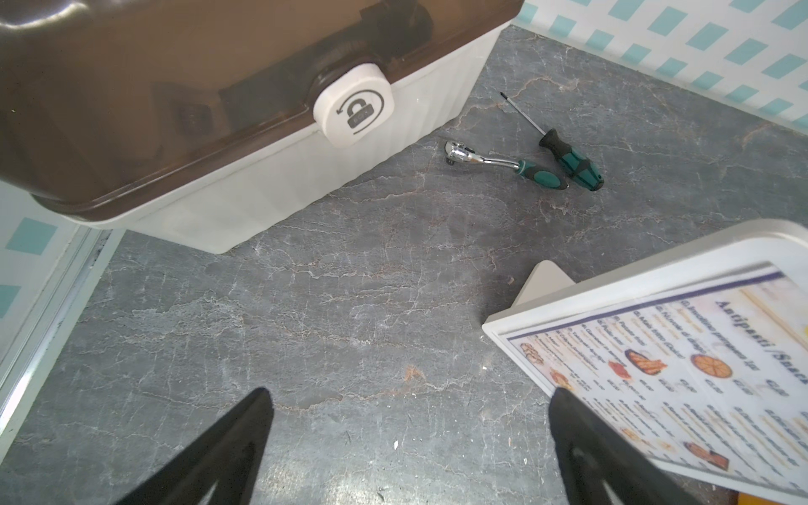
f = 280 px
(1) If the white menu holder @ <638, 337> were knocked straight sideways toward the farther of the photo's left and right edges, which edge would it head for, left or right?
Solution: Left.
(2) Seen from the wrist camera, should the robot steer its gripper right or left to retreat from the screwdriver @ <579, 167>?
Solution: Left.
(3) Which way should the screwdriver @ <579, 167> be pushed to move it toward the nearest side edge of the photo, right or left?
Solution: Right.
